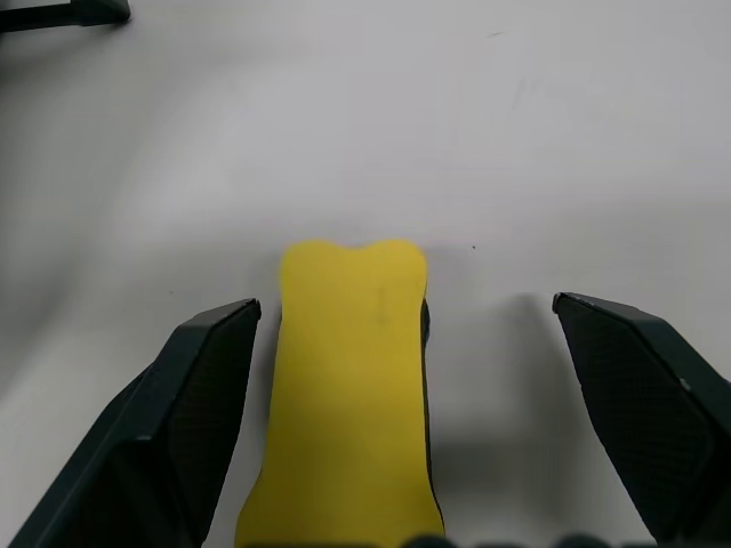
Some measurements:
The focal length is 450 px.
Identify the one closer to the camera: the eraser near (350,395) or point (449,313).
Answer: the eraser near (350,395)
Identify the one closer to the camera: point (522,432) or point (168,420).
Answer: point (168,420)
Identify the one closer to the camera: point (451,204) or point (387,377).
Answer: point (387,377)
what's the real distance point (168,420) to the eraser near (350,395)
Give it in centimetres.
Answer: 3.6cm
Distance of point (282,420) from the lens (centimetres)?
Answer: 8.6cm
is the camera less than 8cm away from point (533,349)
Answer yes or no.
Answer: no
